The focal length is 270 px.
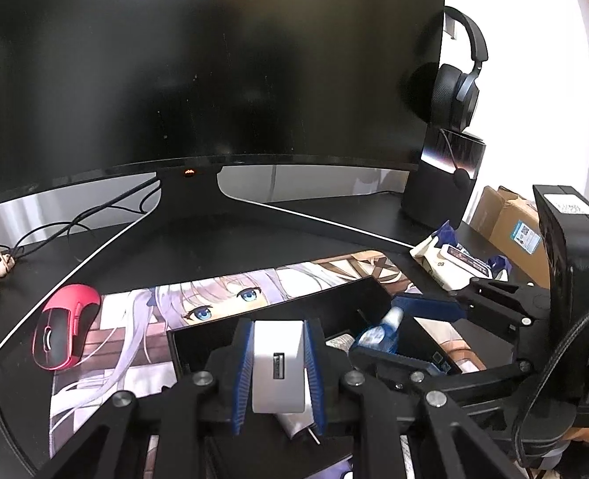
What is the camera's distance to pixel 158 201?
0.383 m

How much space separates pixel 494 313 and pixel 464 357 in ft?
0.475

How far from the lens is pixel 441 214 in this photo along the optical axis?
0.452m

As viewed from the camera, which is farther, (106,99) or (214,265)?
(214,265)

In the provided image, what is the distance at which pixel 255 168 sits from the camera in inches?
18.08

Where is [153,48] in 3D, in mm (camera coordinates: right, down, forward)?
(-113, -161, 160)

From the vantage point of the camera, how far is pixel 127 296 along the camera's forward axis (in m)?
0.263

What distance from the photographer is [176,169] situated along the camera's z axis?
0.228 meters

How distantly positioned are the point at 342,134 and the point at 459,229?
0.387m

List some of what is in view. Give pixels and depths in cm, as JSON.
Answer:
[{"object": "red mouse", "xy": [65, 327], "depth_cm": 17.4}, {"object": "worktop", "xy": [193, 245], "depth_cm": 35.8}, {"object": "white charger", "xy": [279, 373], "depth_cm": 11.0}]

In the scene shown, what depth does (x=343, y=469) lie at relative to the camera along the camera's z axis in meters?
0.145

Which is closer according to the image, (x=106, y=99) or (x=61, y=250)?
(x=106, y=99)

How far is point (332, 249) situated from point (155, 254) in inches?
9.75

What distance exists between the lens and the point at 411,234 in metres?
0.456

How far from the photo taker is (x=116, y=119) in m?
0.179

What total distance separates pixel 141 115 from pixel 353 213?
0.395 m

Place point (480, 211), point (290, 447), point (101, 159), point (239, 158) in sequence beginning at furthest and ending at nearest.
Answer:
point (480, 211) > point (239, 158) > point (101, 159) > point (290, 447)

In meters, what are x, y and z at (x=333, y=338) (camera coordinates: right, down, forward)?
(0.038, 0.094, 0.246)
